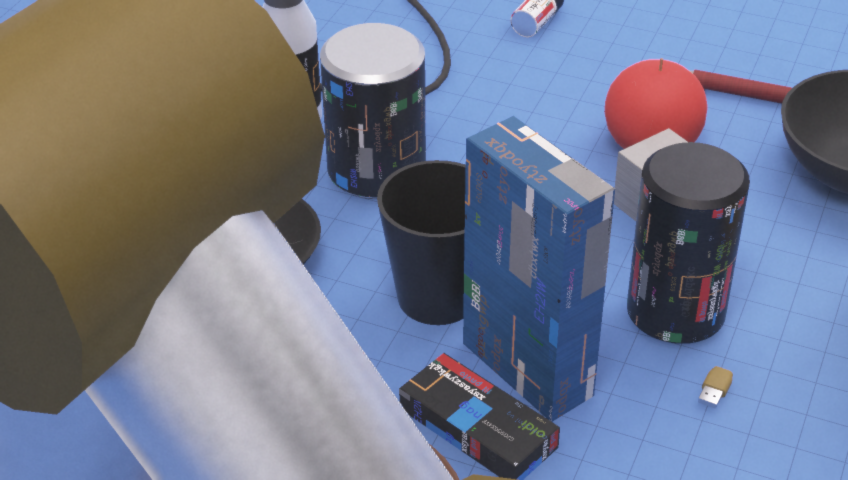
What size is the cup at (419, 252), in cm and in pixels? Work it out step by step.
Real size: about 10.6 cm
Edge pixels: (419, 321), (421, 162)
Size in pixels = sqrt((421 - 419)^2 + (321 - 162)^2) = 159 px
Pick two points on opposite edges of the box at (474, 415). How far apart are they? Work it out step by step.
Real size: about 9.7 cm
Edge pixels: (413, 377), (543, 460)
Size in pixels = sqrt((543 - 413)^2 + (460 - 377)^2) = 154 px
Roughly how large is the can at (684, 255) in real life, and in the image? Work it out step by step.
Real size: about 13.2 cm
Edge pixels: (672, 342), (700, 143)
Size in pixels = sqrt((700 - 672)^2 + (342 - 143)^2) = 201 px
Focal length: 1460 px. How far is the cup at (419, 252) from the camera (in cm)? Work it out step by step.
Depth = focal length * real size / size in pixels = 1460 * 10.6 / 159 = 97.3 cm
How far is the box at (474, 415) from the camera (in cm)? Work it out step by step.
Depth = focal length * real size / size in pixels = 1460 * 9.7 / 154 = 92.0 cm
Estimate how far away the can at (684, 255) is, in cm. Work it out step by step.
Depth = focal length * real size / size in pixels = 1460 * 13.2 / 201 = 95.9 cm
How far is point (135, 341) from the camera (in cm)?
45.8
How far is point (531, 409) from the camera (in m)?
0.891
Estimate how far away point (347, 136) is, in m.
1.039
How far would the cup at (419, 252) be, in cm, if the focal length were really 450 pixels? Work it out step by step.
Depth = focal length * real size / size in pixels = 450 * 10.6 / 159 = 30.0 cm
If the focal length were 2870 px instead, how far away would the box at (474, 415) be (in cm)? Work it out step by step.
Depth = focal length * real size / size in pixels = 2870 * 9.7 / 154 = 180.8 cm
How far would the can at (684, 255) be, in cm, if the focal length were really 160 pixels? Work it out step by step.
Depth = focal length * real size / size in pixels = 160 * 13.2 / 201 = 10.5 cm
